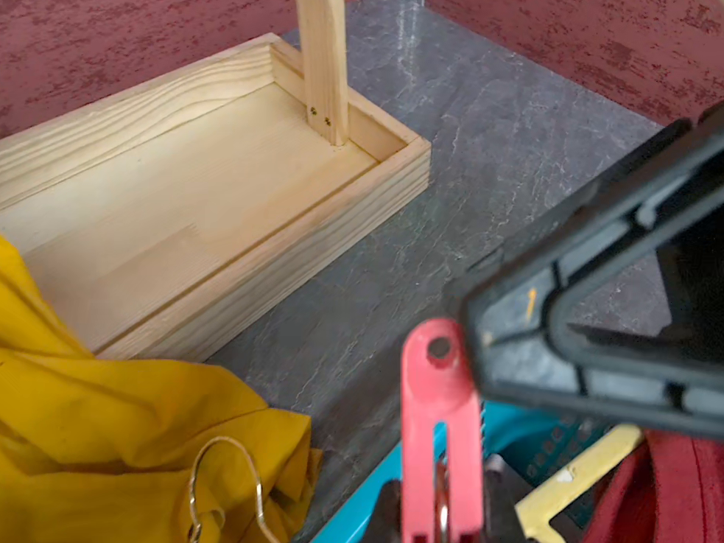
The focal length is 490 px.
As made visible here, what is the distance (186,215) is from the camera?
0.457 metres

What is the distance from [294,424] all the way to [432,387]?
0.280 meters

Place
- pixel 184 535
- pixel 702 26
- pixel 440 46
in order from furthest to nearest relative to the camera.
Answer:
pixel 440 46 → pixel 702 26 → pixel 184 535

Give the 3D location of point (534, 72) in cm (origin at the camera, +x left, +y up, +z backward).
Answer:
(-22.6, 24.3, -60.0)

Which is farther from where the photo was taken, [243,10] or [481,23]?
[481,23]

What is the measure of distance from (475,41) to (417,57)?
0.093 m

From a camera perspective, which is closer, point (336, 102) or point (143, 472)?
point (143, 472)

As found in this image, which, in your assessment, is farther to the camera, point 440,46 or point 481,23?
point 481,23

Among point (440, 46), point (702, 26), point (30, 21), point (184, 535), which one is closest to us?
point (184, 535)

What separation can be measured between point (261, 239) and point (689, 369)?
15.71 inches

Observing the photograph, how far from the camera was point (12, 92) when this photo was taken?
18.81 inches

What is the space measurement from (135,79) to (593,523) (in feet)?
1.813

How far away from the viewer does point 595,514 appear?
215 mm

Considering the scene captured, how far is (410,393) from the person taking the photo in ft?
0.254

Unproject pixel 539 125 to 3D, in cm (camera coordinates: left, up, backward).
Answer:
(-20.7, 15.8, -53.9)

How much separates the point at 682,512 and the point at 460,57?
1.827 feet

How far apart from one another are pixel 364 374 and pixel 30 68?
1.276ft

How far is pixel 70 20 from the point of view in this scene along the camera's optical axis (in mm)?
470

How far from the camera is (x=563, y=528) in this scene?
0.222 metres

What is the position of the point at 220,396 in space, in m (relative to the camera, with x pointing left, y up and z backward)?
(0.084, -0.070, -0.334)

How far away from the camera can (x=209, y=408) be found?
0.330 metres

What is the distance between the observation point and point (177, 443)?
12.54 inches

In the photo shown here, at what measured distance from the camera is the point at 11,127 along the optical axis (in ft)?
1.627
